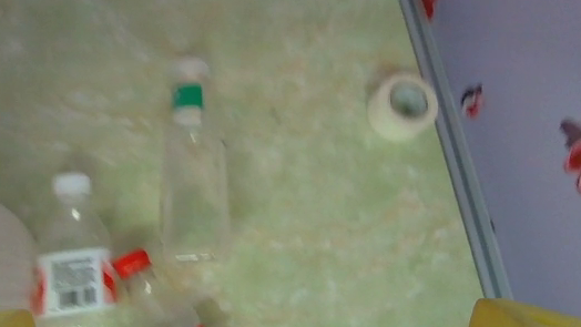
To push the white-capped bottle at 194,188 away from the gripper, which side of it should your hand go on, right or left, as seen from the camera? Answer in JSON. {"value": "right"}
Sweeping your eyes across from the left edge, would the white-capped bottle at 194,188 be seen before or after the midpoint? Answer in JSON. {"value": "before"}
